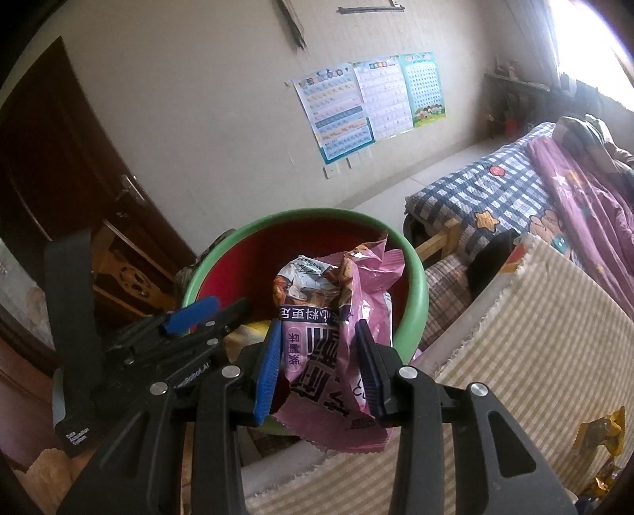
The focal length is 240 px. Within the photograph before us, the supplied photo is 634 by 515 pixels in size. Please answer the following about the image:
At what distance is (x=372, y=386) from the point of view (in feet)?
0.25

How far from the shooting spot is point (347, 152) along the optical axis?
4.689 ft

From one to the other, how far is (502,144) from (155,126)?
283.8 cm

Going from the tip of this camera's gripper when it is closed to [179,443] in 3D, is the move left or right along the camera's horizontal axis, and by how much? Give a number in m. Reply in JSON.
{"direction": "left", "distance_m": 0.044}

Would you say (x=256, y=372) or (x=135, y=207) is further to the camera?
(x=135, y=207)

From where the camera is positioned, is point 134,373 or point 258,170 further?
point 258,170

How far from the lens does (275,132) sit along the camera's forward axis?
1184 millimetres

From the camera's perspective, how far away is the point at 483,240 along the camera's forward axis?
2.016 ft

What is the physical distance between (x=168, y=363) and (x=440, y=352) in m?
0.20

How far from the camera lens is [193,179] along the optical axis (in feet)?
3.75

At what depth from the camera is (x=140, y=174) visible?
972 mm

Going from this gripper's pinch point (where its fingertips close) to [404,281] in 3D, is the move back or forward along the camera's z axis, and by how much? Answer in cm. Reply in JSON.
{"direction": "forward", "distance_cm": 5.7}

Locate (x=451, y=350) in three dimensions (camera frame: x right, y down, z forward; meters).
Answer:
(0.117, 0.073, 0.182)

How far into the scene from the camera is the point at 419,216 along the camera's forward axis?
0.82 meters

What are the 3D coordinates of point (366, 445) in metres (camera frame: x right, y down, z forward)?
(0.021, 0.076, 0.081)

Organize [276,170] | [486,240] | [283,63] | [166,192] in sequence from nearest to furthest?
[486,240]
[283,63]
[166,192]
[276,170]

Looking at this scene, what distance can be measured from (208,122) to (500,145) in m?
2.49

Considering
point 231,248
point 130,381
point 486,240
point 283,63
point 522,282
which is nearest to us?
point 130,381

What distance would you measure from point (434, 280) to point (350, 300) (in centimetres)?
62.6

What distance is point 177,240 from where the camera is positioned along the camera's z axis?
1179 mm

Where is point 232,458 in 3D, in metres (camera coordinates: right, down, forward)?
(-0.021, 0.047, 0.043)

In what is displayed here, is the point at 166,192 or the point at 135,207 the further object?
the point at 166,192

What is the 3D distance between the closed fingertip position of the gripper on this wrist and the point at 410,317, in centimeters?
6.5

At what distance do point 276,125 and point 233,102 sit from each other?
0.928 feet

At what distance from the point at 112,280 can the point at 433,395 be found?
0.93 metres

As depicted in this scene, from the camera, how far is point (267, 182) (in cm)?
134.7

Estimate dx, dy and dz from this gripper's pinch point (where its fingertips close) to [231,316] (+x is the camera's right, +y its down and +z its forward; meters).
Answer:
(-0.063, -0.001, 0.035)
